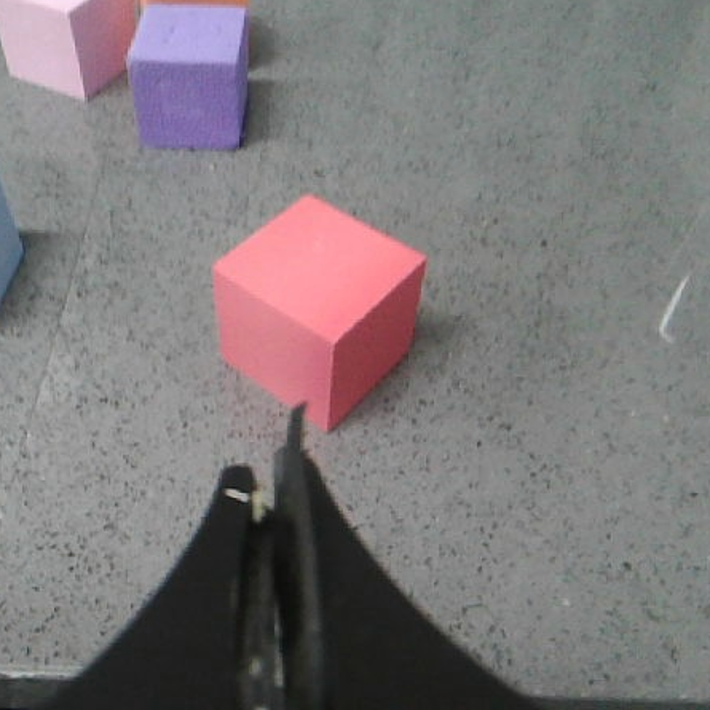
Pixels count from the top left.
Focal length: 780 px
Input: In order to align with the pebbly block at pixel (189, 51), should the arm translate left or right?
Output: Left.
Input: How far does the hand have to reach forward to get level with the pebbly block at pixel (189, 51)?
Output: 34.5 cm.
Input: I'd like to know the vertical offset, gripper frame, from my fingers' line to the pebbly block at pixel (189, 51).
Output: Up 5.2 cm.
